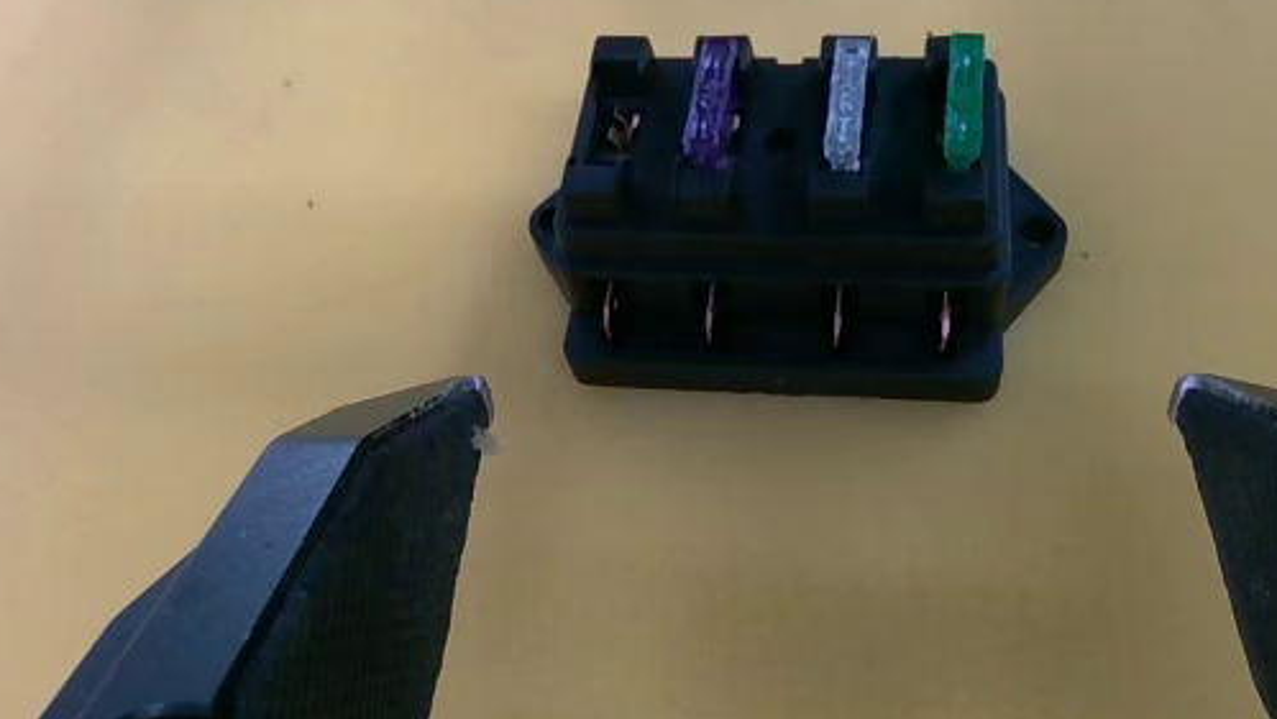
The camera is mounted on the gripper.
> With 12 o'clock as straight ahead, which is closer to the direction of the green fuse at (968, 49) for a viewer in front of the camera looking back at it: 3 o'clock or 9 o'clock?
9 o'clock
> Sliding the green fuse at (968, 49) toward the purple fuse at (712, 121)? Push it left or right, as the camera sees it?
left
